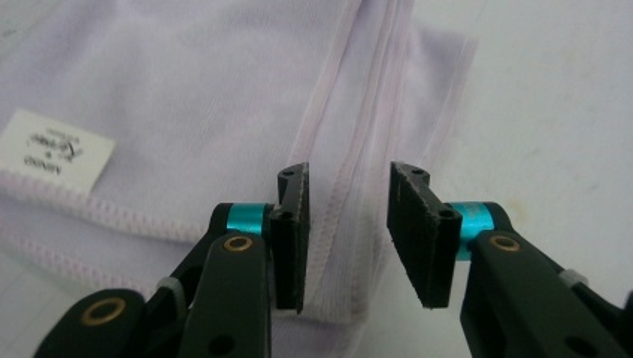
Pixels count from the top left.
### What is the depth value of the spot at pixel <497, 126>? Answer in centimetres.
Its depth is about 15.8 cm.

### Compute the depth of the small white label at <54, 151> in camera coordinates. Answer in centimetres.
Estimated at 15.5 cm.

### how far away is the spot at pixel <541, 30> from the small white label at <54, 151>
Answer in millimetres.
Around 273 mm.

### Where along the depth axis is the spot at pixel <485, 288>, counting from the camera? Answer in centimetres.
About 6.1 cm.

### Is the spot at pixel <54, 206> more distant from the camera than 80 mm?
yes

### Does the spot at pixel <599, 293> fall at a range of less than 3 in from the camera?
no

